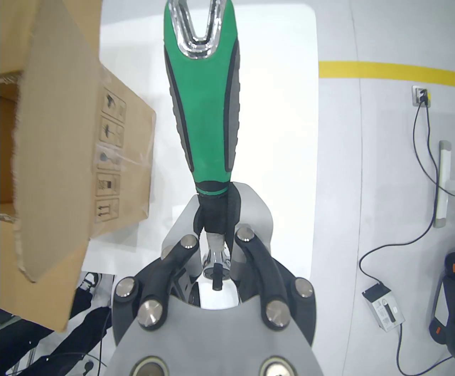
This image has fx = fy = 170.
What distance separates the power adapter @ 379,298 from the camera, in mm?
819 millimeters.

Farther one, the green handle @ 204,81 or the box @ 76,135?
The box.

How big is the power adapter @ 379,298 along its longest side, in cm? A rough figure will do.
24 centimeters.

